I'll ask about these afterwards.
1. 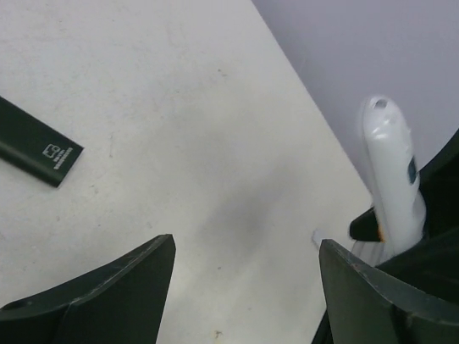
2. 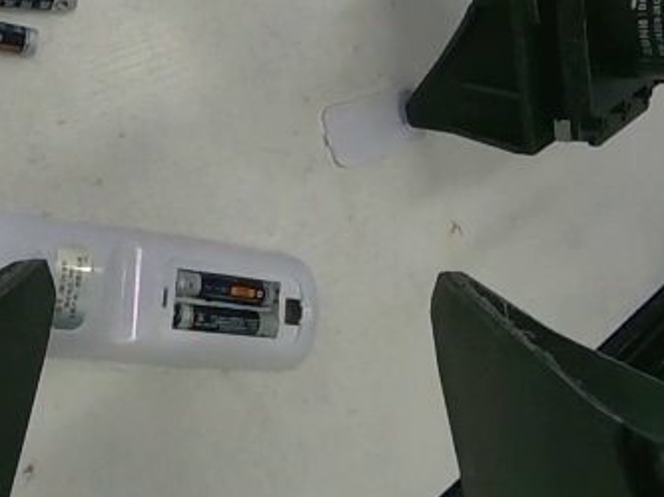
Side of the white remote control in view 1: right.
